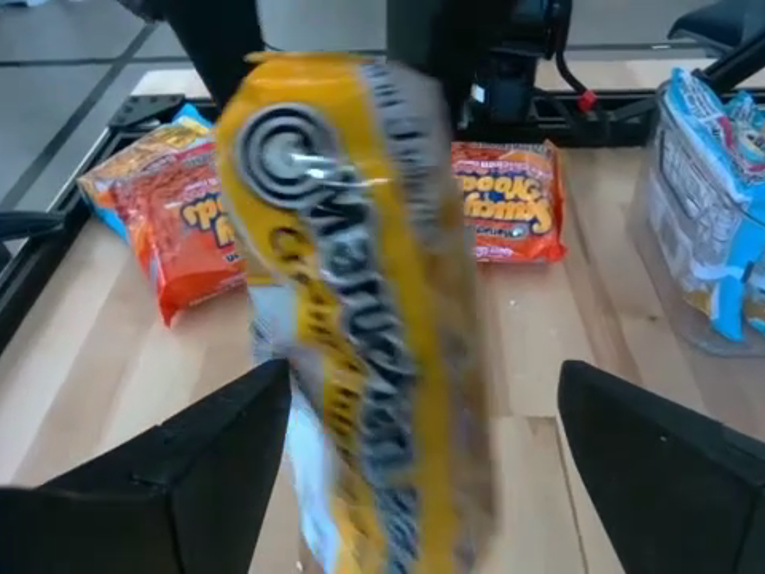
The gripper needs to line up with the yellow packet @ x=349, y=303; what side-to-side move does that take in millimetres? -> 15 millimetres to the left
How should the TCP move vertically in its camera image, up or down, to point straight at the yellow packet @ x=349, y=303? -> up
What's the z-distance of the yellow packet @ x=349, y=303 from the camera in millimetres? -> 86 millimetres
